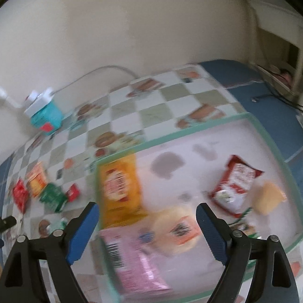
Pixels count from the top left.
The distance from the camera to the surface at x=175, y=163 comes out to 22.6 centimeters.
Comparing the surface at x=116, y=164 with the surface at x=137, y=198, the object at greater depth is the surface at x=116, y=164.
Measured from the camera, the surface at x=46, y=80 is 30.6 centimeters away.
The distance between the lens and the surface at x=131, y=208 is 16.3 centimeters.
The surface at x=52, y=191 has a depth from the camera of 22.7 centimeters.
The surface at x=162, y=246 is at a depth of 12.5 centimeters.
distance from the surface at x=46, y=80 to the surface at x=116, y=164 is roughly 37.0 centimeters
